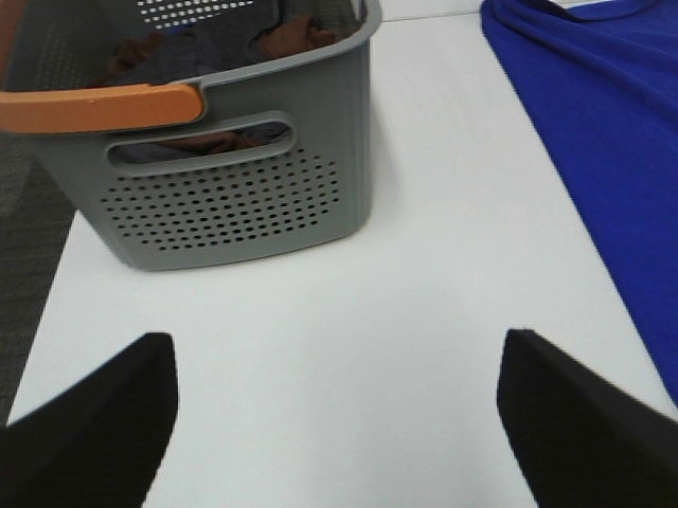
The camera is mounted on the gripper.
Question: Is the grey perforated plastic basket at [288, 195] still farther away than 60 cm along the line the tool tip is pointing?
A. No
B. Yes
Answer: A

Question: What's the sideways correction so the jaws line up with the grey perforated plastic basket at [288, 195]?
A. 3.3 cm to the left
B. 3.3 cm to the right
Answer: A

